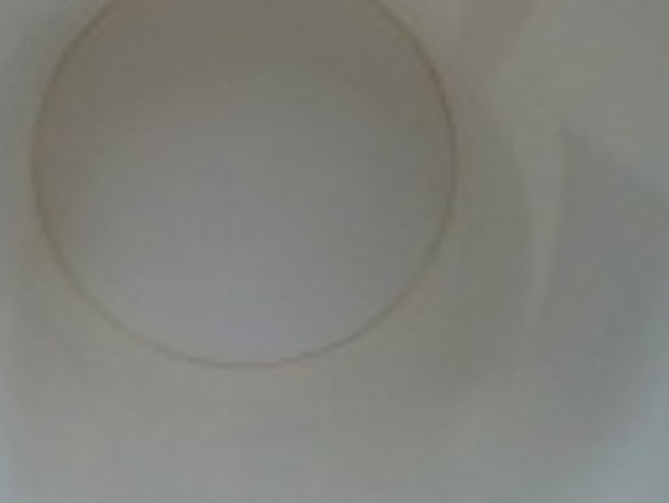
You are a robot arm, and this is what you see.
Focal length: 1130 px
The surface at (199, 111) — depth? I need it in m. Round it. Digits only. 0.13
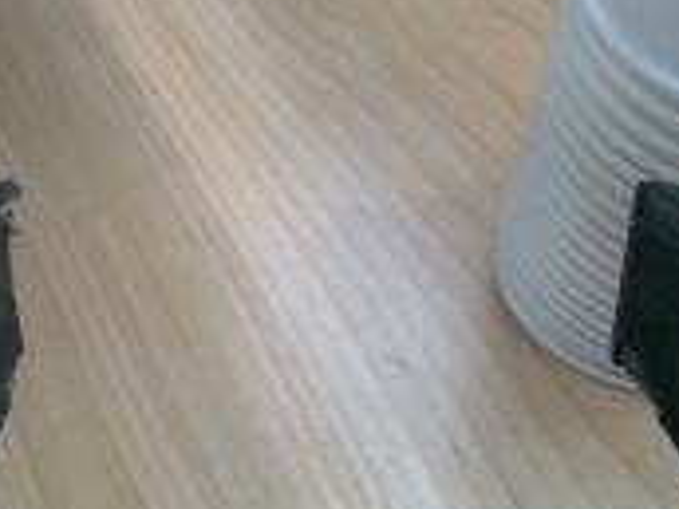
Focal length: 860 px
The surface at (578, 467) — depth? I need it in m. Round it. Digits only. 0.21
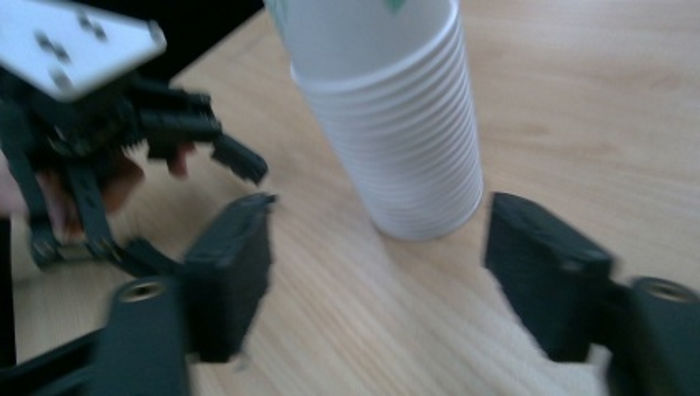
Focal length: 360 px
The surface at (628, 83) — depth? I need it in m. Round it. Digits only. 0.22
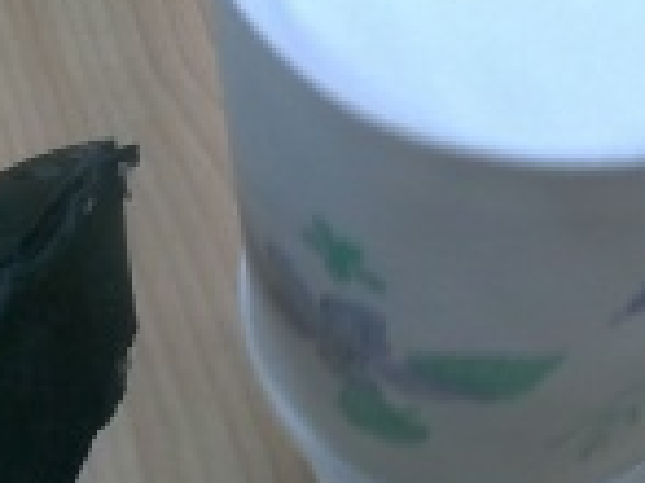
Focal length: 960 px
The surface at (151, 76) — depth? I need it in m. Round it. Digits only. 0.28
